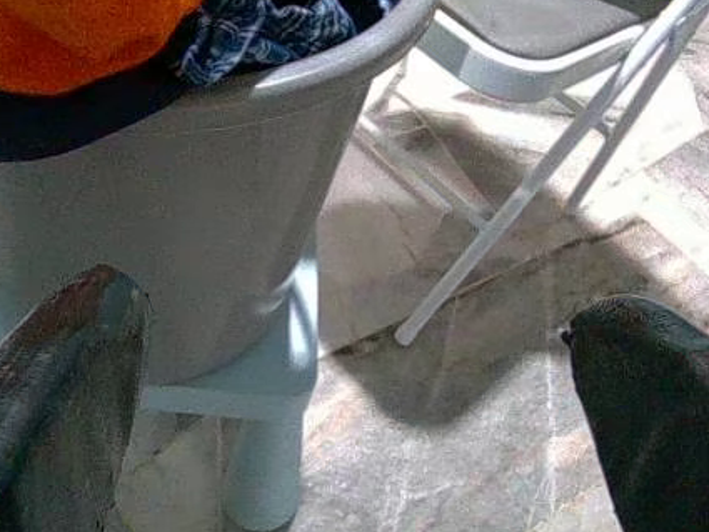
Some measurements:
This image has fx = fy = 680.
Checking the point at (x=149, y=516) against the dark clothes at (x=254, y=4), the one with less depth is the dark clothes at (x=254, y=4).
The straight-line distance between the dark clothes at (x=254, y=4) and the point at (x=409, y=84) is 101.7 centimeters.
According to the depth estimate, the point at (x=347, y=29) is 30.2 centimeters from the camera.
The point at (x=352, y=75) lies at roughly 28.9 centimeters from the camera.
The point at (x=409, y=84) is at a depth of 123.3 centimeters.
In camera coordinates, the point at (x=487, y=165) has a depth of 116.1 centimeters.
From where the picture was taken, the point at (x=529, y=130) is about 123.6 centimeters away.
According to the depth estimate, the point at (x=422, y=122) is 118.4 centimeters from the camera.
